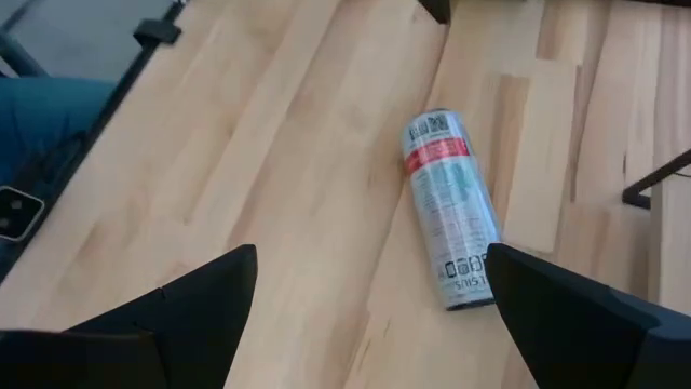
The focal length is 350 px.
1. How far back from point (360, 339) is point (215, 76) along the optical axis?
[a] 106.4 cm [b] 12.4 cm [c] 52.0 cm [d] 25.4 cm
b
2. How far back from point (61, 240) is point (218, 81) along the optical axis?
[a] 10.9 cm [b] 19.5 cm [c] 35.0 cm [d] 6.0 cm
d
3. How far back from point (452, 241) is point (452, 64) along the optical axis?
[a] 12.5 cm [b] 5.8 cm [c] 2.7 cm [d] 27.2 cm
a
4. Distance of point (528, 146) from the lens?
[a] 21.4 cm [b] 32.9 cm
b
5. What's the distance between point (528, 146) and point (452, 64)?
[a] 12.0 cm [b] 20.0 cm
a
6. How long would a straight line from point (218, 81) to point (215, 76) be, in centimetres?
1.0 cm.
